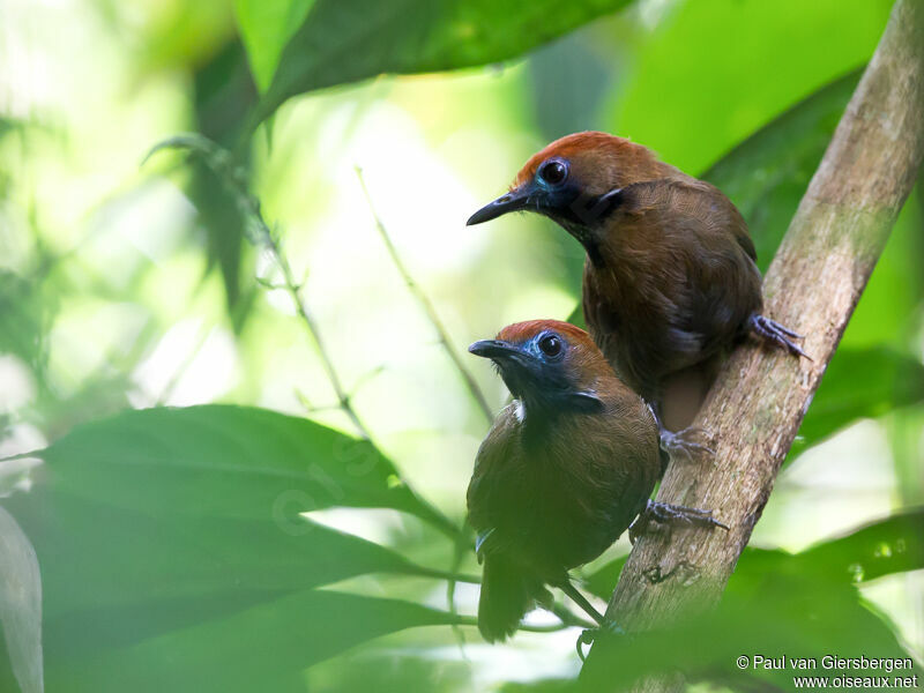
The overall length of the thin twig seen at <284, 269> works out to 7.1 in.
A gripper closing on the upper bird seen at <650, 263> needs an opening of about 2.9 in.
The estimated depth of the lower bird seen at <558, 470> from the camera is 18.1 in.
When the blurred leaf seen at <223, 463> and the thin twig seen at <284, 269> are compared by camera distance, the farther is the thin twig.
